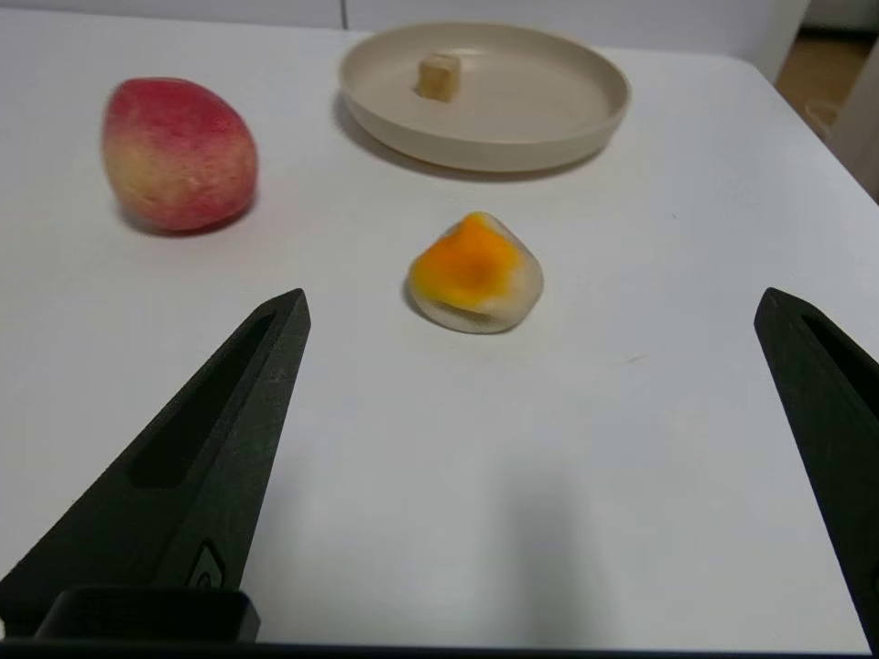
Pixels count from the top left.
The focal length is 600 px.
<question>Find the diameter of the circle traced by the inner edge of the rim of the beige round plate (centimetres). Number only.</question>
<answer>20.3</answer>
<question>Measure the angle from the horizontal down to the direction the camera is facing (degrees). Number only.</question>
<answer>45</answer>
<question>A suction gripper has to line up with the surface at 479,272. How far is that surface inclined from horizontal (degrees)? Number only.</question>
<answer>54</answer>
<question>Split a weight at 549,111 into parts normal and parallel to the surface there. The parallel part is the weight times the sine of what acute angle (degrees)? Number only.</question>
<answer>1</answer>
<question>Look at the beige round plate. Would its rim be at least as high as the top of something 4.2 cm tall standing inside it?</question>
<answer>No.</answer>
